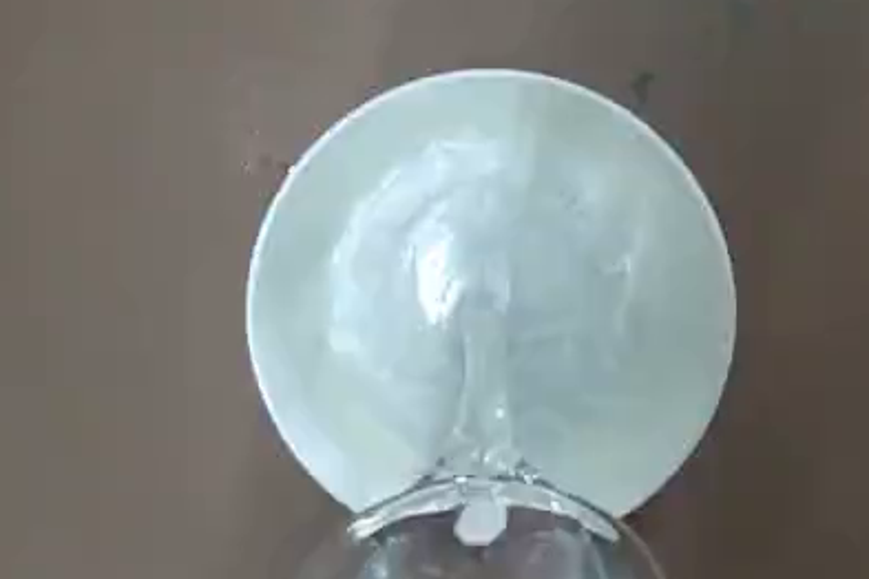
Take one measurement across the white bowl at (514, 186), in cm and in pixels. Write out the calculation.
True span ≈ 11.6 cm
Edge pixels: (248, 287), (732, 295)
Apparent span = √((732 - 248)² + (295 - 287)²) = 484 px
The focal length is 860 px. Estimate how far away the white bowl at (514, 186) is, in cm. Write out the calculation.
Distance from the camera = focal length × true span / apparent span = 860 × 11.6 / 484 = 20.6 cm
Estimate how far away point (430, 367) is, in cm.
23.4
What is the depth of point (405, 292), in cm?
23.0
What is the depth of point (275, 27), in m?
0.23
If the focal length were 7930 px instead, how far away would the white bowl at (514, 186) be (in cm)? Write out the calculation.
Distance from the camera = focal length × true span / apparent span = 7930 × 11.6 / 484 = 190.1 cm
